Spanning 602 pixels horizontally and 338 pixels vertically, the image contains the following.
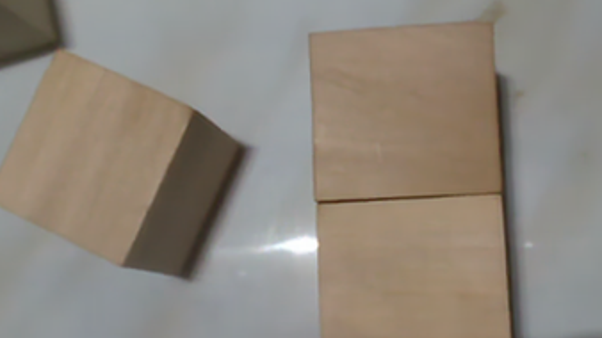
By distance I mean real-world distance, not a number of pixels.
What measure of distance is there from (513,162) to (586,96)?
3.1 cm

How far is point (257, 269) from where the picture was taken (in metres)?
0.269

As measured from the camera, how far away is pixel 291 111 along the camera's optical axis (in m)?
0.276

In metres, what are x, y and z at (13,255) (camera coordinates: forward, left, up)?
(0.284, 0.102, -0.031)

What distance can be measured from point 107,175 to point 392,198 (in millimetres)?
82

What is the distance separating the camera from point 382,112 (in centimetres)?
22.0

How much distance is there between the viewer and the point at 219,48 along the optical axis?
0.284m

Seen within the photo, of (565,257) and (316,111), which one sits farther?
(565,257)

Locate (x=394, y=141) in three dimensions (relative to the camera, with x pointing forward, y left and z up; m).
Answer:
(0.218, -0.025, 0.007)

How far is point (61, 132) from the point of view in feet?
0.773

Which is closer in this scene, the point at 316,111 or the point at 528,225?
the point at 316,111

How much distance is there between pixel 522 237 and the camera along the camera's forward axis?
0.256 meters

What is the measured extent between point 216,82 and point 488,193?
0.112 meters

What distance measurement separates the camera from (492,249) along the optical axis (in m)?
0.209

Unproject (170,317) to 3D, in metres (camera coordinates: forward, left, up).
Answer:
(0.271, 0.045, -0.051)

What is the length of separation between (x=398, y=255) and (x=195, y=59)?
11.4cm

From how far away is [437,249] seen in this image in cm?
21.2

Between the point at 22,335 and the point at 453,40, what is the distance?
0.177m

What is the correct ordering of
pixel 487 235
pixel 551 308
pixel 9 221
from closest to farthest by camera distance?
pixel 487 235, pixel 551 308, pixel 9 221

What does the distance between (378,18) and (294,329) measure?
0.108 m

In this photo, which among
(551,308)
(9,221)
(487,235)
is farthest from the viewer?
(9,221)

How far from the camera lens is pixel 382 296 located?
21.2 cm

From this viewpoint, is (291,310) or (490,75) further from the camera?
(291,310)
